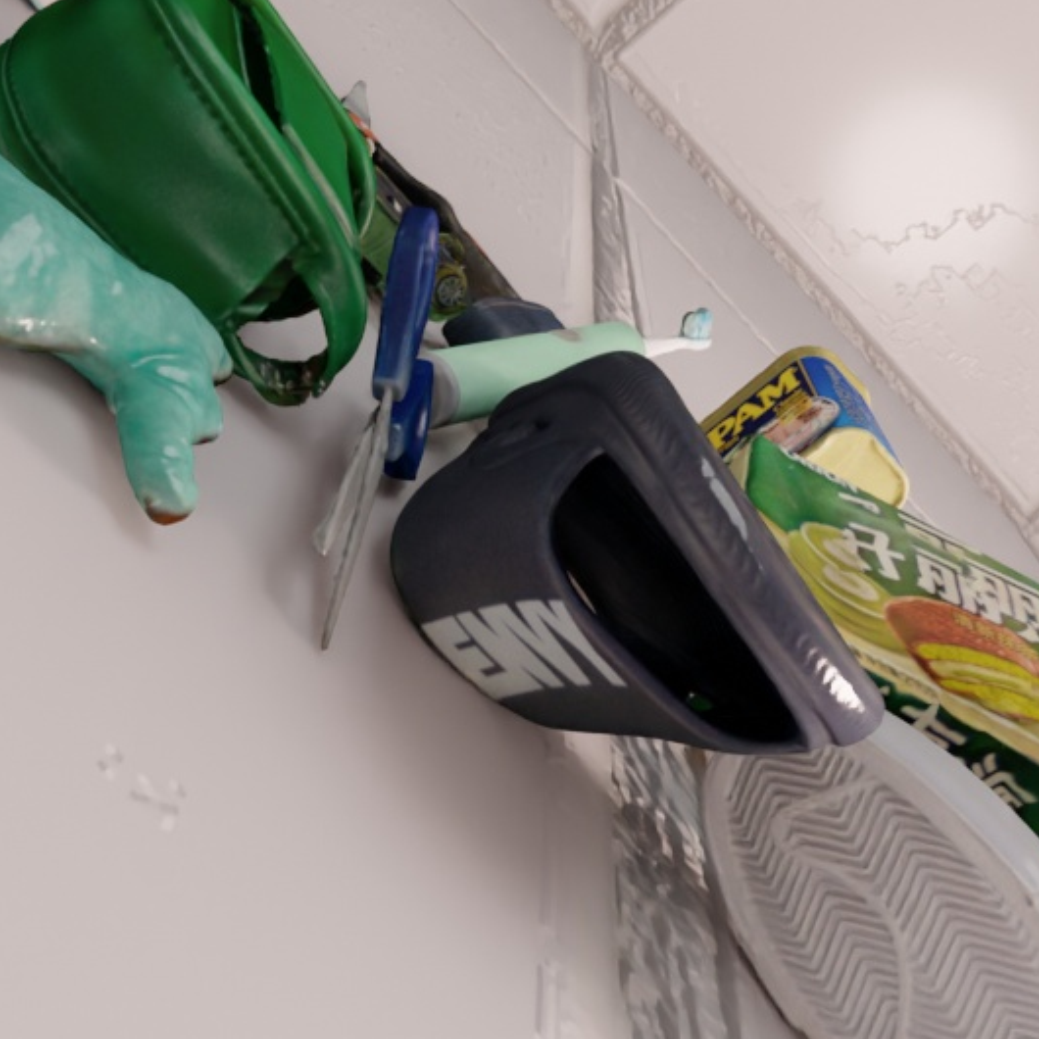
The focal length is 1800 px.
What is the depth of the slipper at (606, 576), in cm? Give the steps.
Edge pixels: (555, 373), (811, 751)
Actual span across the view ≈ 12.6 cm
Span in pixels = √((811 − 555)² + (751 − 373)²) = 457 px
Distance from the camera = focal length × actual span ÷ span in pixels = 1800 × 12.6 ÷ 457 = 49.6 cm
